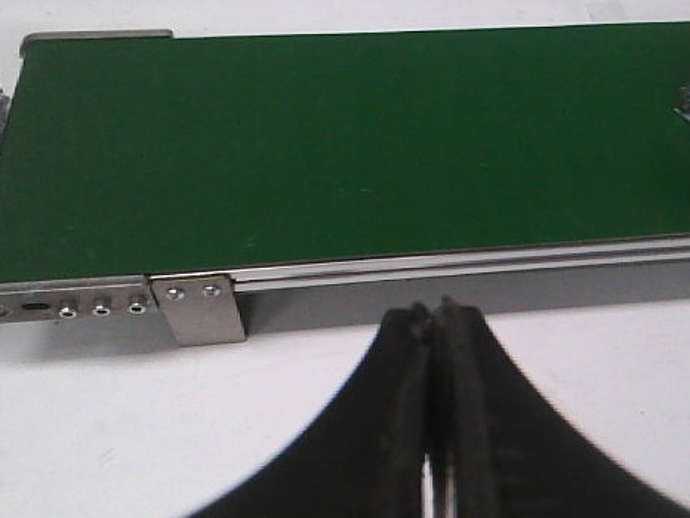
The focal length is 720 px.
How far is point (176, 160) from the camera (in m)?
0.354
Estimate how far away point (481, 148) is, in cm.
37.4
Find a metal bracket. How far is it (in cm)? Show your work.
Pixel: (197, 302)
Endpoints: (162, 312), (236, 305)
Apparent size = sqrt((236 - 162)^2 + (312 - 305)^2) = 74 px
Real size: about 3.3 cm
Depth = focal length * real size / apparent size = 720 * 3.3 / 74 = 32.1 cm
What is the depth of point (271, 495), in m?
0.066
